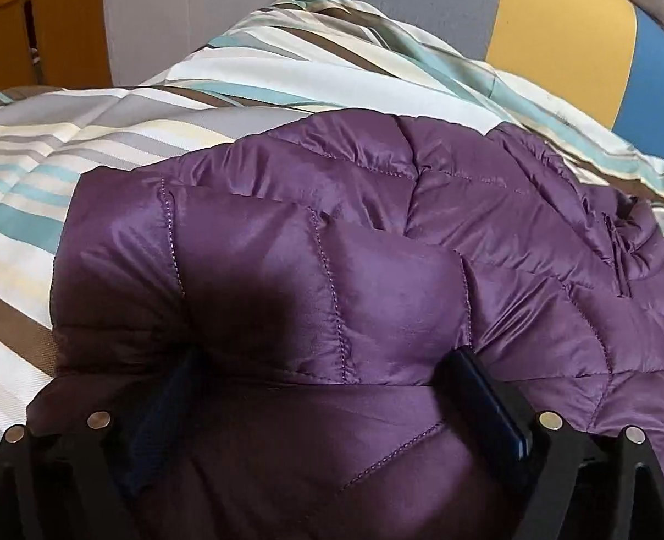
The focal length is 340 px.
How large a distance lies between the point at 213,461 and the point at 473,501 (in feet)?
0.229

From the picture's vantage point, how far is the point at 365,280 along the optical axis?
9.9cm

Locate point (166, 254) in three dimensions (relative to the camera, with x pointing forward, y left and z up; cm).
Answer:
(9.6, 5.1, 0.5)

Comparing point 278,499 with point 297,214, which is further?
point 297,214

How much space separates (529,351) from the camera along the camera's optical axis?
0.109m

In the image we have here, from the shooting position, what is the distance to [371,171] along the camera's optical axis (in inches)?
5.22

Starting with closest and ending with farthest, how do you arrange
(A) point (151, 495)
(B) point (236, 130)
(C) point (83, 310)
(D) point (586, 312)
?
(A) point (151, 495)
(C) point (83, 310)
(D) point (586, 312)
(B) point (236, 130)

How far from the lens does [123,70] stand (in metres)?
1.025

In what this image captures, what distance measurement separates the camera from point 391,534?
2.52 inches

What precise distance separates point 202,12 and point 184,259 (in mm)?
1193

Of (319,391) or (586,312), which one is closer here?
(319,391)

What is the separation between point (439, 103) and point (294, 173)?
0.809ft

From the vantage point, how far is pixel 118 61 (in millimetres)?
990

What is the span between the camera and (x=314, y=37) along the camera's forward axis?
1.263 feet

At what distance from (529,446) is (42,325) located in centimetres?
16.9

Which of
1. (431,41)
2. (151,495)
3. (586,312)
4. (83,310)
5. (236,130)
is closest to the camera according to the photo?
(151,495)

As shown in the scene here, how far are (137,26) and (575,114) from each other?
143.0cm

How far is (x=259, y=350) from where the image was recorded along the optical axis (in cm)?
9.6

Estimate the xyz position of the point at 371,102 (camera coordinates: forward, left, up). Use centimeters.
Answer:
(26.9, -3.5, 14.5)

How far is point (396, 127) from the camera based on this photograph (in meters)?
0.154

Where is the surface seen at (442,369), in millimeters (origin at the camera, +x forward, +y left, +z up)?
(104, -36, -33)

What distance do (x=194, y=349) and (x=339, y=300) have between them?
0.153ft

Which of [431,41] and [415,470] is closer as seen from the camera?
[415,470]
